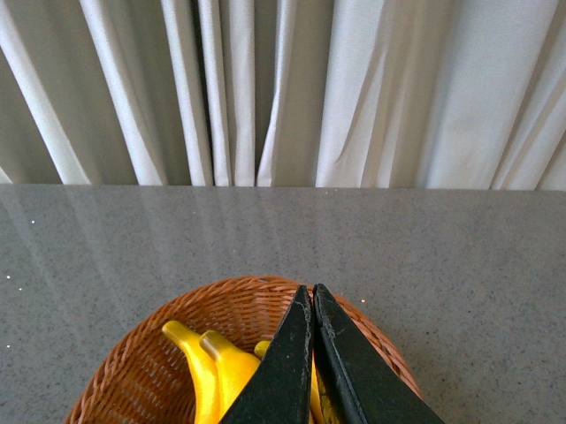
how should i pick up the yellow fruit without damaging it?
grip gently, don't squeeze
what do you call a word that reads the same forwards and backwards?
it's called a palindrome.
Could you estimate how far the bananas near <208, 372> is from the camera? Give it in cm.
26.1
Tell me the distance from the viewpoint to the spot at <168, 381>. Give it in cm.
30.4
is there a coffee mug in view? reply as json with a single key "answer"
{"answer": "no"}
Determine the distance from the spot at <271, 98> to the bananas near <208, 372>. Give it in cm.
39.9
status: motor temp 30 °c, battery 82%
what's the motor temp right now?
the motor temp is 30 °c.
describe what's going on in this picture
a brown woven basket with yellow bananas in it sits on a speckled grey surface, with pale curtains hanging behind. the dark tips of a gripper reach in over the basket from the bottom of the view.
what depth is the spot at <65, 177> at
Give it in cm.
62.1
